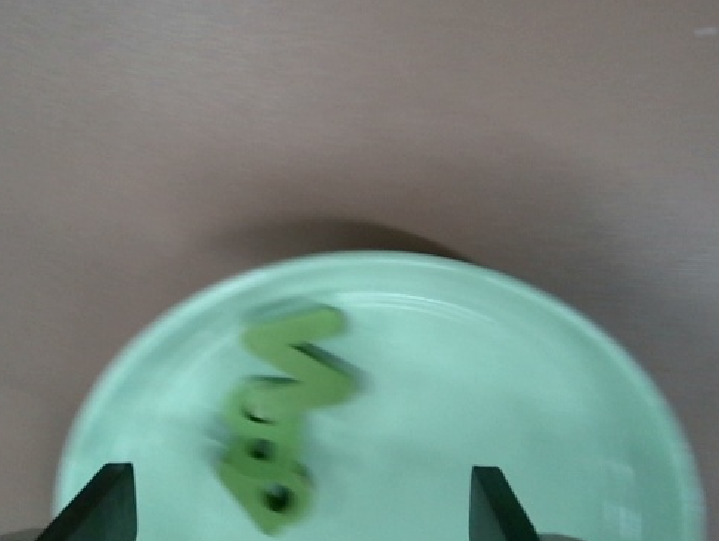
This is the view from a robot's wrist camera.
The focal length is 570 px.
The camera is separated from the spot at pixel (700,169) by 18 centimeters.
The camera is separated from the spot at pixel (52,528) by 11 centimeters.
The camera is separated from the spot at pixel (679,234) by 18 centimeters.
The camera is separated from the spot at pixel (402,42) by 17 centimeters.
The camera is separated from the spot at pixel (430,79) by 17 centimeters.
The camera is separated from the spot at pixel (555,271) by 19 centimeters.
